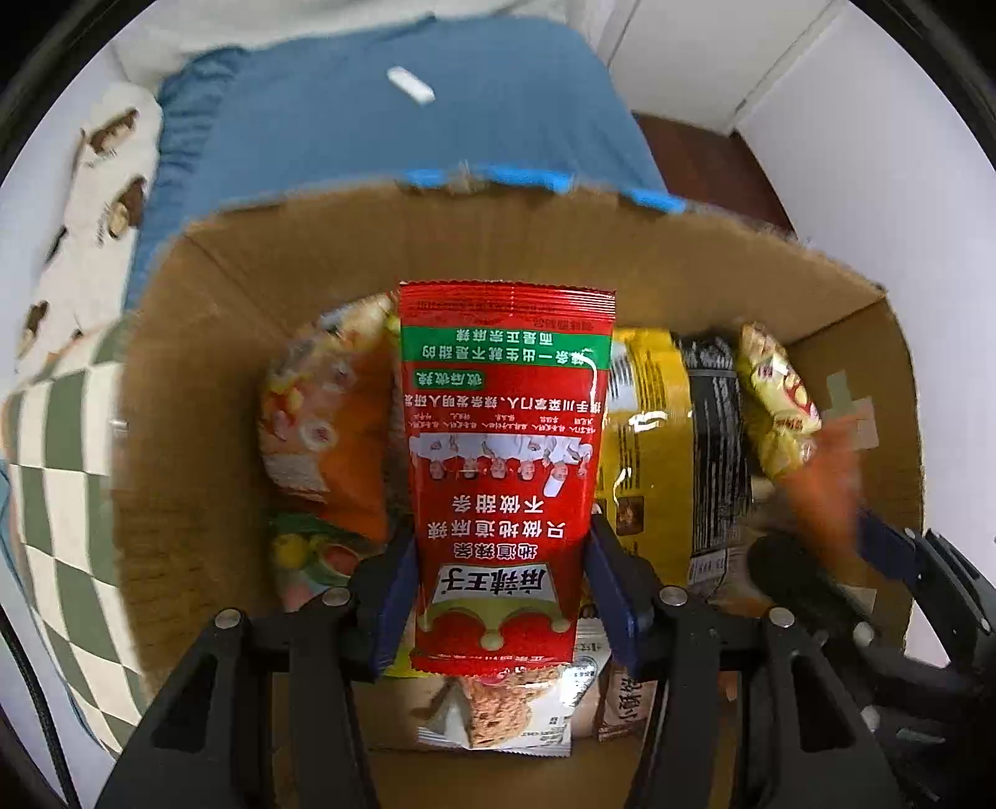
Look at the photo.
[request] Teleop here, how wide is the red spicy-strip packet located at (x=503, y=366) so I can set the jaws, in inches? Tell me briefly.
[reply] I'd say 1.9 inches.
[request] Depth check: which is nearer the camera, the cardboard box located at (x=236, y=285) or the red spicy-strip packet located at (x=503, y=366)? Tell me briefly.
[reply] The red spicy-strip packet, by the look of it.
